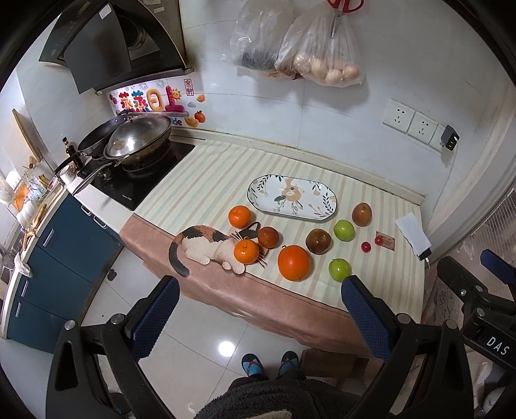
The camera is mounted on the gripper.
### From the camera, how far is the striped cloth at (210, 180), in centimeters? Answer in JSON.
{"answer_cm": 68.2}

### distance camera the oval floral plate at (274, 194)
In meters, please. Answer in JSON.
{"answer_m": 0.628}

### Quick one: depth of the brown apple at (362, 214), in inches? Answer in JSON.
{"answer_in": 20.6}

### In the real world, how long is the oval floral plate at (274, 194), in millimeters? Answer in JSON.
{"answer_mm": 280}

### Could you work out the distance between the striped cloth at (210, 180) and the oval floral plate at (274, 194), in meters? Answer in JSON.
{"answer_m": 0.237}

